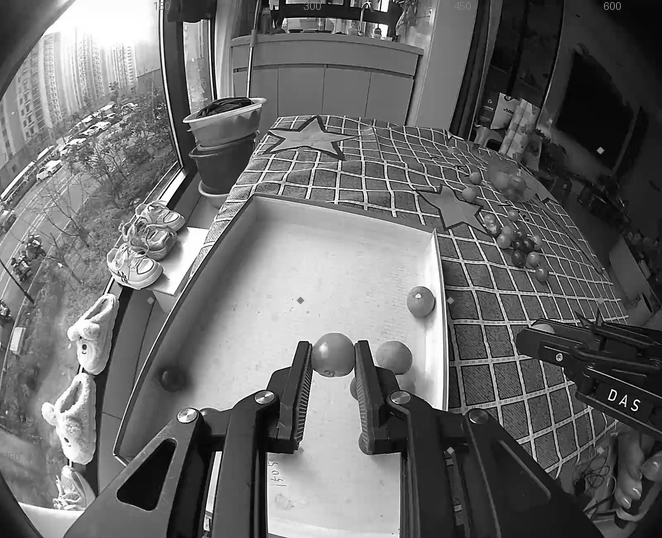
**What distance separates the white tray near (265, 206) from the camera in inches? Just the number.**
11.0

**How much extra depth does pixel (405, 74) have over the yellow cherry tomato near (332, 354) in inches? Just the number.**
42.0

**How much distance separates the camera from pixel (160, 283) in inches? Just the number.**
25.6

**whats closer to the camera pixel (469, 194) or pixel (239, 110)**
pixel (469, 194)

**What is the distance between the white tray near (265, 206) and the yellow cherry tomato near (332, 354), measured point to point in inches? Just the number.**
8.6

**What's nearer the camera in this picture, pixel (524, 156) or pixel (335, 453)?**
pixel (335, 453)

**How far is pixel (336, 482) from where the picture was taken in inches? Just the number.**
5.3

